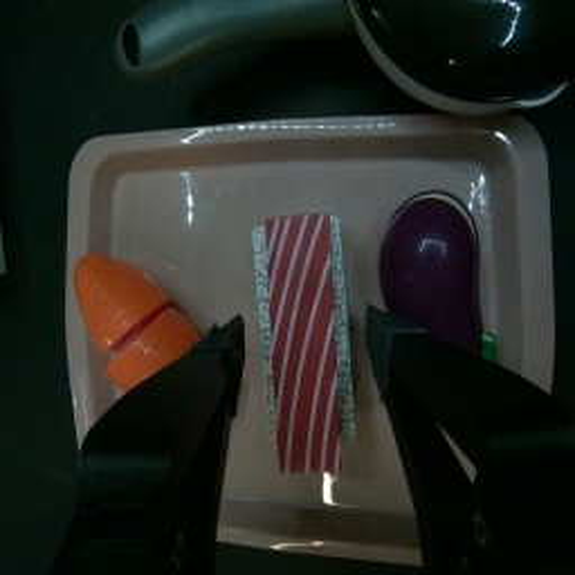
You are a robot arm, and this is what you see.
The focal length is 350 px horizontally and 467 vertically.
<question>Between the spot at pixel (241,185) and the spot at pixel (32,196), which is further from where the shot was taken?</question>
<answer>I'd go with the spot at pixel (32,196).</answer>
<question>i need the depth for the spot at pixel (70,37)</question>
<answer>The depth is 0.184 m.</answer>
<question>So is the spot at pixel (32,46) further from the camera than 0.27 m, would you say?</question>
<answer>No.</answer>
<question>How far is the spot at pixel (70,37) away from the spot at pixel (32,196)?</question>
<answer>They're about 0.067 m apart.</answer>
